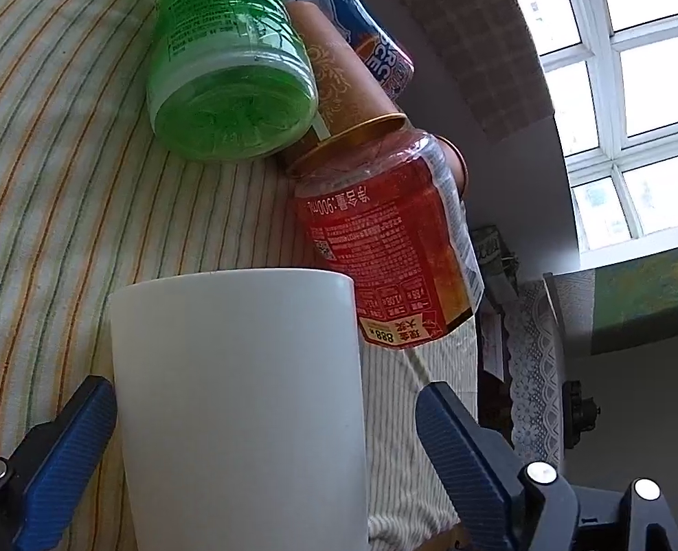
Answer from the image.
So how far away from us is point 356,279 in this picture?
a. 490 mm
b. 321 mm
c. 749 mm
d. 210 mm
d

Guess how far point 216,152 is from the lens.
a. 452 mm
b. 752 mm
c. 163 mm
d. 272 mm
c

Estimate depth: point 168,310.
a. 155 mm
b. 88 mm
b

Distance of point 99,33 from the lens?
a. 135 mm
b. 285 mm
a

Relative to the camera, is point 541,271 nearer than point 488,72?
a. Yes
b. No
b

